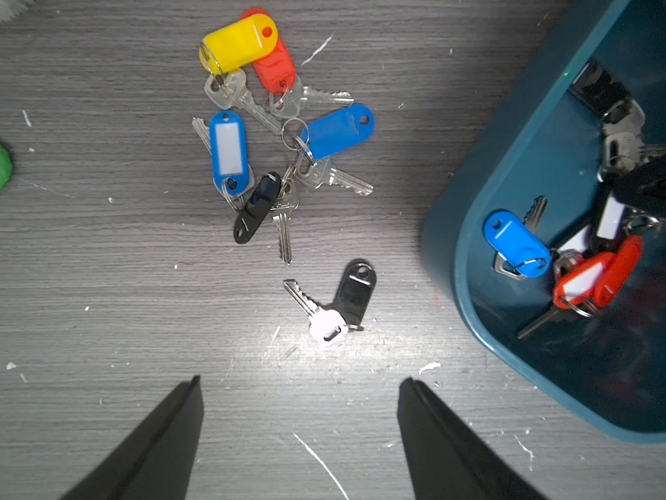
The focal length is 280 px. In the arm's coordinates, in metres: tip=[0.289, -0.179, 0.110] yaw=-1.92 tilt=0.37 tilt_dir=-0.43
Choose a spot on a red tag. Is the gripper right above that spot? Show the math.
Red tag: pixel (275, 68)
Where the gripper would land: (289, 304)
Error right in the image ~ -0.008 m
Error up in the image ~ 0.141 m
Image right, in the arm's axes = (cos(yaw), sin(yaw)) = (cos(-1.92), sin(-1.92)) = (-0.342, -0.940)
Image up, in the arm's axes = (-sin(yaw), cos(yaw)) = (0.940, -0.342)
Move = error right * image right + error up * image up = -0.008 * (-0.342, -0.940) + 0.141 * (0.940, -0.342) = (0.135, -0.041) m
Target = tip + move = (0.289, -0.179) + (0.135, -0.041) = (0.424, -0.220) m
Length of the move = sqrt(0.135**2 + (-0.041)**2) = 0.141 m
Lined up (within 0.02 m)? 0.141 >= 0.02, so no
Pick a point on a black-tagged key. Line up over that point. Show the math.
Black-tagged key: pixel (261, 202)
Where the gripper would land: (289, 304)
Error right in the image ~ -0.018 m
Error up in the image ~ 0.066 m
Image right, in the arm's axes = (cos(yaw), sin(yaw)) = (cos(-1.92), sin(-1.92)) = (-0.342, -0.940)
Image up, in the arm's axes = (-sin(yaw), cos(yaw)) = (0.940, -0.342)
Move = error right * image right + error up * image up = -0.018 * (-0.342, -0.940) + 0.066 * (0.940, -0.342) = (0.068, -0.006) m
Target = tip + move = (0.289, -0.179) + (0.068, -0.006) = (0.357, -0.185) m
Length of the move = sqrt(0.068**2 + (-0.006)**2) = 0.068 m
Already lined up (within 0.02 m)? 0.068 >= 0.02, so no
